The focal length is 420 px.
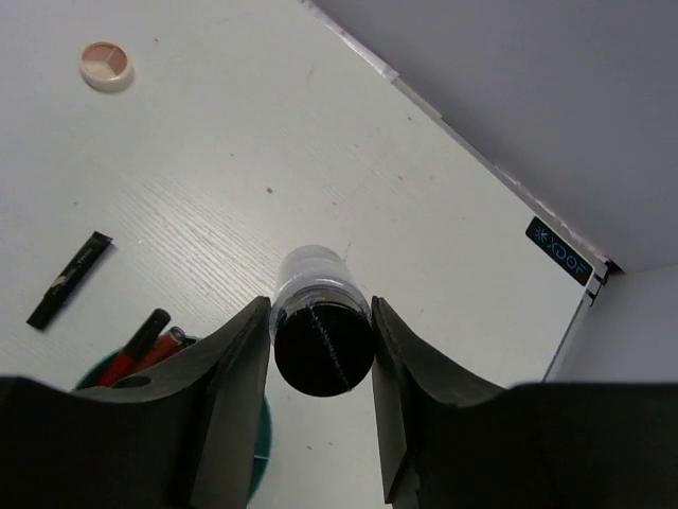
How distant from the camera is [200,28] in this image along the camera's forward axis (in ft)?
1.540

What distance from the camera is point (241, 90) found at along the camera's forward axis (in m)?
0.467

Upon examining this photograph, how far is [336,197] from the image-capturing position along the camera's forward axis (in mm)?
471

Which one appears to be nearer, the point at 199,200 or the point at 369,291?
the point at 199,200

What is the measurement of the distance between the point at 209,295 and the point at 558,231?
45.6 cm

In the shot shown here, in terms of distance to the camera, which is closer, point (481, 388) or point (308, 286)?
point (481, 388)

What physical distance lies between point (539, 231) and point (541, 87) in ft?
0.597

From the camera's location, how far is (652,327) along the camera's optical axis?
0.476 m

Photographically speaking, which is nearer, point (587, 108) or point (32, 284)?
point (32, 284)

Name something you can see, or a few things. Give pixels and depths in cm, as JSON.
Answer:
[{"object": "vial", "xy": [321, 330], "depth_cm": 12.4}]

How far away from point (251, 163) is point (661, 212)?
473mm

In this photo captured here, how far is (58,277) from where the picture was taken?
36.7cm

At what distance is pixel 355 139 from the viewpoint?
0.494m

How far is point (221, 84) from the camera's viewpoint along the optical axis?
462mm

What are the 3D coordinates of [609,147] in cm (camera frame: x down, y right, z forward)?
(-12.5, 30.0, 45.5)

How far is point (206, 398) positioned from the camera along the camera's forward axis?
71 mm

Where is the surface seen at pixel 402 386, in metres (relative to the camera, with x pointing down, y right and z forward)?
(0.023, 0.011, 0.076)

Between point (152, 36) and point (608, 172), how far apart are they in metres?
0.540
